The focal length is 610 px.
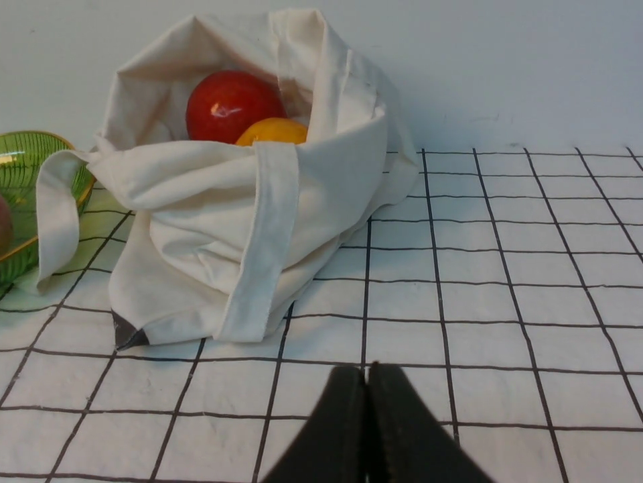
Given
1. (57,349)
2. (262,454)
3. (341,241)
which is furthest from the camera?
(341,241)

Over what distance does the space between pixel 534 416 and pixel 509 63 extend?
1.075ft

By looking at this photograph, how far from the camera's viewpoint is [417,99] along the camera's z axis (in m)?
0.547

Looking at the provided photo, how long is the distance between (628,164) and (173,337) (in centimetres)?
43.2

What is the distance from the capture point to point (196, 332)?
0.360 meters

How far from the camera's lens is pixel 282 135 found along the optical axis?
1.408 ft

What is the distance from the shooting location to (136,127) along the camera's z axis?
1.513ft

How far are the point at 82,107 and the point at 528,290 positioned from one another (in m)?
0.424

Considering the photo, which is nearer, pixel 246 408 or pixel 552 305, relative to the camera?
pixel 246 408

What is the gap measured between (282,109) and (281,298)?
178 millimetres

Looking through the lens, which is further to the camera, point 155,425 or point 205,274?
point 205,274

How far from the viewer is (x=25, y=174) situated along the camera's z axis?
1.671 feet

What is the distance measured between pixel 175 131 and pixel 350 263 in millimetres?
188

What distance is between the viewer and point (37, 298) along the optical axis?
1.322 ft

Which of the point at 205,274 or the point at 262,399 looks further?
the point at 205,274

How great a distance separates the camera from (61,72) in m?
0.550

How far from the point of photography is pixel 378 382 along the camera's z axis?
0.343ft

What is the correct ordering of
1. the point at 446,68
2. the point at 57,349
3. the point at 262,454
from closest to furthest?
1. the point at 262,454
2. the point at 57,349
3. the point at 446,68

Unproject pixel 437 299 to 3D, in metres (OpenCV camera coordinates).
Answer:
(0.077, 0.038, 0.396)

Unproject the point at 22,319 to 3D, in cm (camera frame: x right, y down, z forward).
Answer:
(-18.5, 4.9, 38.6)

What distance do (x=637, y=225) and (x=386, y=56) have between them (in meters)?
0.247

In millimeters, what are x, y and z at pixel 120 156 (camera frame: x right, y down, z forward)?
(-123, -52, 380)

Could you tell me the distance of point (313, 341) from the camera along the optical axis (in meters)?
0.367
